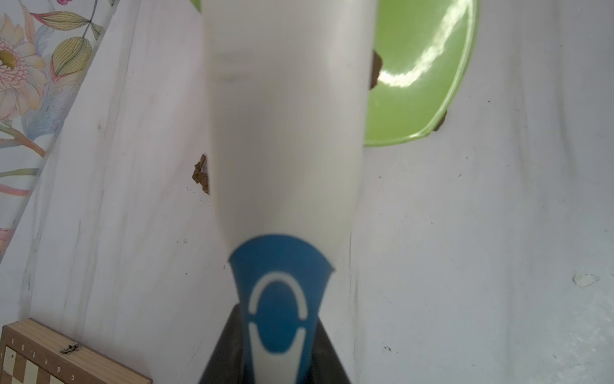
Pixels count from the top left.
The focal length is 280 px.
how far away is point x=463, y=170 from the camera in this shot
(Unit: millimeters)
~205 mm

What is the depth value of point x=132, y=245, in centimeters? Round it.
~30 cm

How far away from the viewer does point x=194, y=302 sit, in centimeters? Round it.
~27 cm

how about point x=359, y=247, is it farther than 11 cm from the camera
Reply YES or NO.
YES

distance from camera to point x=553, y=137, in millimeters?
~190 mm

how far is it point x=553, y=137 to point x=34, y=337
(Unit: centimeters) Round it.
~53 cm

